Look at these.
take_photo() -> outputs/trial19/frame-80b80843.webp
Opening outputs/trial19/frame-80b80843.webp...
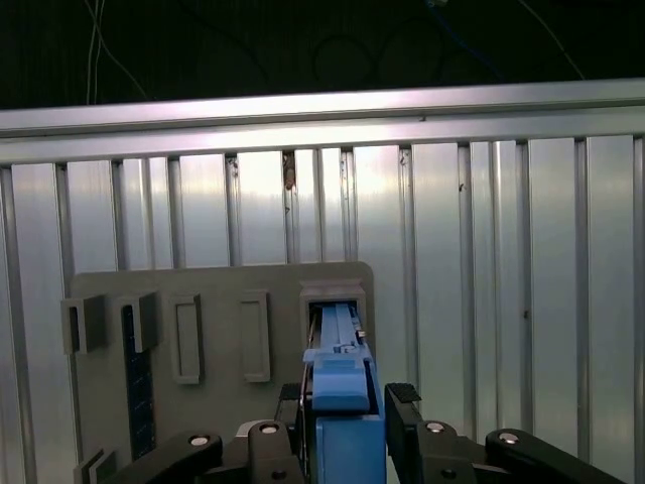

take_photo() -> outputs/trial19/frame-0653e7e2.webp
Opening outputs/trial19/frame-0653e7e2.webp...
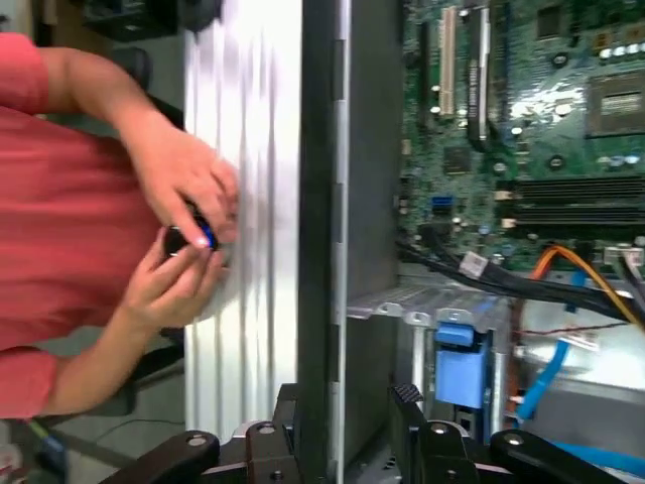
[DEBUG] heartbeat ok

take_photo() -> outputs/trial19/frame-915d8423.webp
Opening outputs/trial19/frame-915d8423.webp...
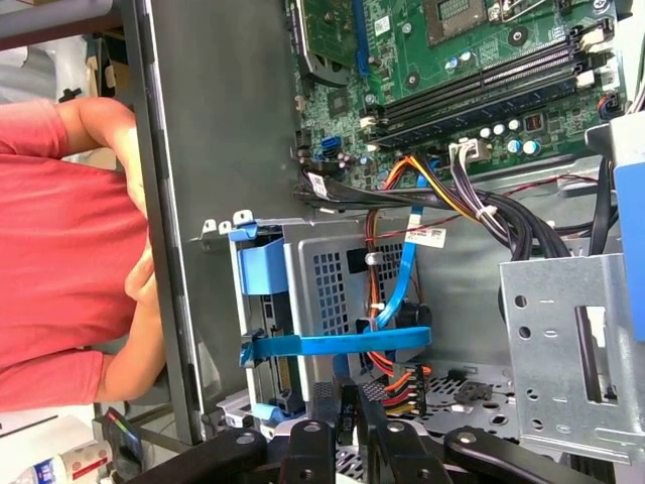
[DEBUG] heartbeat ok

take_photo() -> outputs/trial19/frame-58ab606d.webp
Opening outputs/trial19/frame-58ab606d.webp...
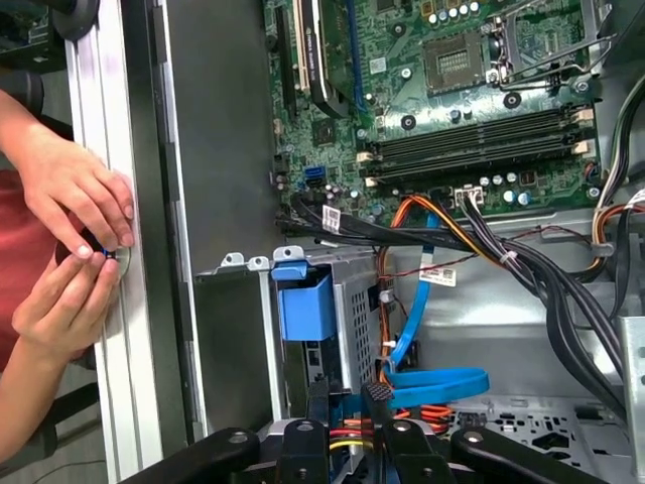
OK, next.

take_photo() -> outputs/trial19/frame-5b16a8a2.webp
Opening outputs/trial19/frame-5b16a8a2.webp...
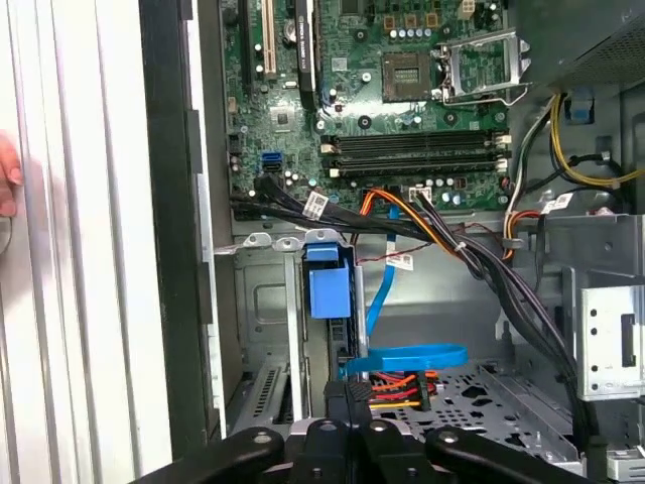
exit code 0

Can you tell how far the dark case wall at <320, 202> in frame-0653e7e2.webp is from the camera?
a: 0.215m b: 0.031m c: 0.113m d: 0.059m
a
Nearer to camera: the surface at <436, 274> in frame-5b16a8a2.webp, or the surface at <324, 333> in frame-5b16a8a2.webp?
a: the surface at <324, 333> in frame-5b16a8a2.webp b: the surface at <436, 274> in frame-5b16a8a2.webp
a
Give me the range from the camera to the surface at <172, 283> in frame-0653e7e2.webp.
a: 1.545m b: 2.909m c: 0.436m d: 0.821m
c
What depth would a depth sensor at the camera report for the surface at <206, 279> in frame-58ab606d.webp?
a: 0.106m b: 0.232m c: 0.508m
b
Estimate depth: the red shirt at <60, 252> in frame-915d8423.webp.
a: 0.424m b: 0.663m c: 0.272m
b
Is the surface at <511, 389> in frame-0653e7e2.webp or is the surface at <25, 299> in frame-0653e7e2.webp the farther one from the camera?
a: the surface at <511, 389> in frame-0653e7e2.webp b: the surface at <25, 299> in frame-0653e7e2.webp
b
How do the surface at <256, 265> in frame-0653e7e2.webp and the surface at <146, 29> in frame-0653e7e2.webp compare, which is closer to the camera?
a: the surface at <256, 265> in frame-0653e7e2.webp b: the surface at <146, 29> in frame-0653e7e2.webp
a
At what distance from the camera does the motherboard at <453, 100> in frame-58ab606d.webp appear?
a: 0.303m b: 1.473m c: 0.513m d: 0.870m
a
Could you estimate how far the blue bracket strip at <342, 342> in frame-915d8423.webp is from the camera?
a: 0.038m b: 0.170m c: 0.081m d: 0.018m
b
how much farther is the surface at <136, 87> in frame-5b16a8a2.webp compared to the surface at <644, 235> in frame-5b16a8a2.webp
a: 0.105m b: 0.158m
b
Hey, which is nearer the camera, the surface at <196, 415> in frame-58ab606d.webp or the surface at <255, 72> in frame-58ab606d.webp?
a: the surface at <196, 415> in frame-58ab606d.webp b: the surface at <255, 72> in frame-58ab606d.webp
a
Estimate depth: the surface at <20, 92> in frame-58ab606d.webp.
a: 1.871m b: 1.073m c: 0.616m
c
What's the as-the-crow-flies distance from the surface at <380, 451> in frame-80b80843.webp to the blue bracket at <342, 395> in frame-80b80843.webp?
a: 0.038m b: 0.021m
b
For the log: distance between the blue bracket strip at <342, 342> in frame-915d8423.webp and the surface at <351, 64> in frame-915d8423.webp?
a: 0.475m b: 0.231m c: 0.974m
b
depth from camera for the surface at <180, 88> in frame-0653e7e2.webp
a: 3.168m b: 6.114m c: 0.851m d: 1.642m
d
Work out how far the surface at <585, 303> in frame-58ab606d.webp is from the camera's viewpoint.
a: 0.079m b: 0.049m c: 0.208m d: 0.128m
c
